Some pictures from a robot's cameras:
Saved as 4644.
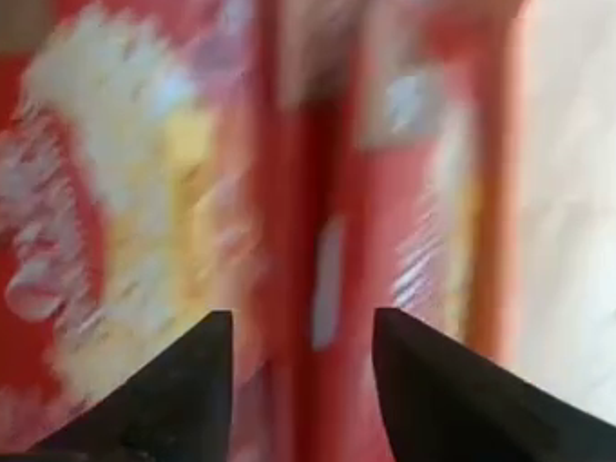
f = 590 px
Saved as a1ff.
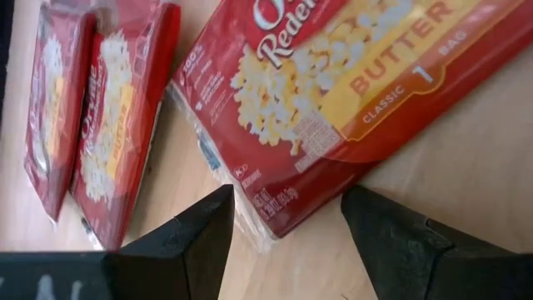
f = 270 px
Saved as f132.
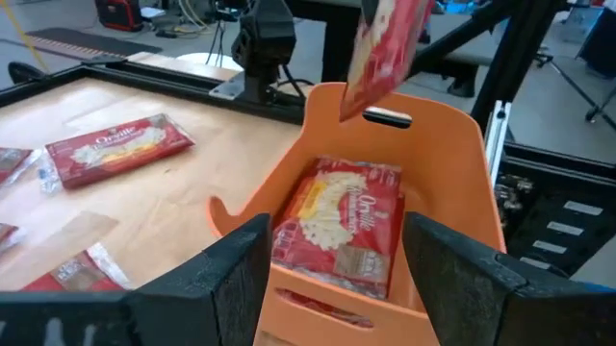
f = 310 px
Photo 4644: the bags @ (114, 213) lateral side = Left.
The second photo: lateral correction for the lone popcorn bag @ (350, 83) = Right.
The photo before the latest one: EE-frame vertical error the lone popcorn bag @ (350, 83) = 5 centimetres up.
